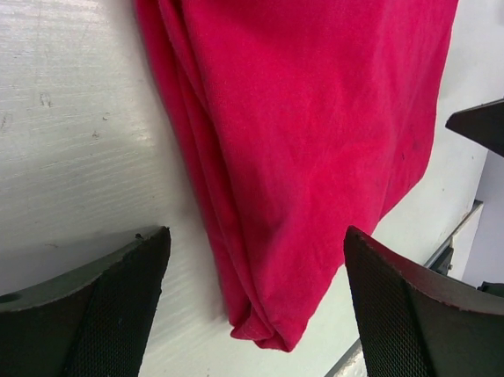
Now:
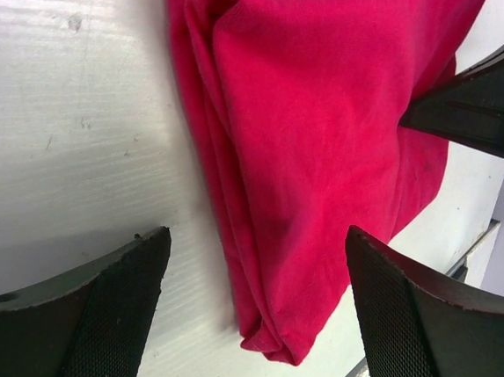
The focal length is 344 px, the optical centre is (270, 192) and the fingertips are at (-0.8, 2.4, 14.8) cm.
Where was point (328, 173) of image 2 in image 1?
[314, 151]
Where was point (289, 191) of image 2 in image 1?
[274, 172]
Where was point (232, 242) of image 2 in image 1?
[217, 228]
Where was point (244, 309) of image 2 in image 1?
[232, 298]
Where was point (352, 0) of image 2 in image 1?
out of view
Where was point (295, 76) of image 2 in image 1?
[274, 46]
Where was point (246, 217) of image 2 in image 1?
[230, 200]
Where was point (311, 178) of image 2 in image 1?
[296, 157]
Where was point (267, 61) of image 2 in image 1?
[243, 29]
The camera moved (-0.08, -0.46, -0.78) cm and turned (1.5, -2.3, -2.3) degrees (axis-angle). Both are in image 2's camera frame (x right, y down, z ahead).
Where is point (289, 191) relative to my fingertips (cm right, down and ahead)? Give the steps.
Same point in image 1: (274, 172)
Lens distortion: small, but the parallax is too slight for a reliable depth
Estimated depth ≈ 15.4 cm
Right of the camera = (x - centre x) · depth / focal length = (289 - 270) · 15.4 / 344 = 0.9 cm
Down from the camera = (y - centre y) · depth / focal length = (191 - 192) · 15.4 / 344 = 0.0 cm
Offset = (right, down, depth) - fingertips = (0.9, 0.0, 15.4) - (-0.8, 2.4, 14.8) = (1.7, -2.4, 0.6) cm
Between the fingers? no
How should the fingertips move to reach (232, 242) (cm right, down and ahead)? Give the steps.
Same point in image 1: (217, 228)
Lens distortion: small
With the camera's turn undone = (217, 228) rotated by (-1.5, 2.3, 2.3) degrees = (229, 235)
Disparity in y = 235 - 242 = -7 px, too small to triangulate
Estimated depth ≈ 16.8 cm
Right of the camera = (x - centre x) · depth / focal length = (232 - 270) · 16.8 / 344 = -1.9 cm
Down from the camera = (y - centre y) · depth / focal length = (242 - 192) · 16.8 / 344 = 2.4 cm
Offset = (right, down, depth) - fingertips = (-1.9, 2.4, 16.8) - (-0.8, 2.4, 14.8) = (-1.1, 0.0, 2.0) cm
Between the fingers? maybe
